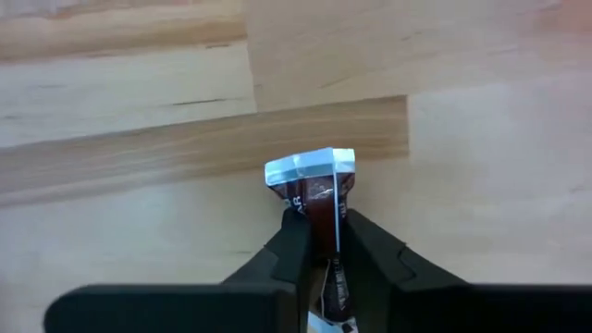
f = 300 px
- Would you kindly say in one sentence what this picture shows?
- The picture shows a black gripper around a small reddish-brown wrapped item with a silvery end, over a light wooden surface.
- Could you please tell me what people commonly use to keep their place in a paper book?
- A bookmark
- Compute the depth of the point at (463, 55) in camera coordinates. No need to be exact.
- 101 mm
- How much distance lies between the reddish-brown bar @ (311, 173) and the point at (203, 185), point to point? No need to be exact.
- 46 mm
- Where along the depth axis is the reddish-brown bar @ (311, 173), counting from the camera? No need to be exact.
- 96 mm
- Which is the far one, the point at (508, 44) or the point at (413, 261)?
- the point at (508, 44)
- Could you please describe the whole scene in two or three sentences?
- A narrow, dark reddish-brown wrapped item with a shiny silvery end sits between two black gripper fingers. Beneath it is a pale wooden surface made of joined strips, some of them a darker tan. Nothing else stands out on the surface.
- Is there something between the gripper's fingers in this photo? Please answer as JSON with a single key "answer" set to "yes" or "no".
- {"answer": "yes"}
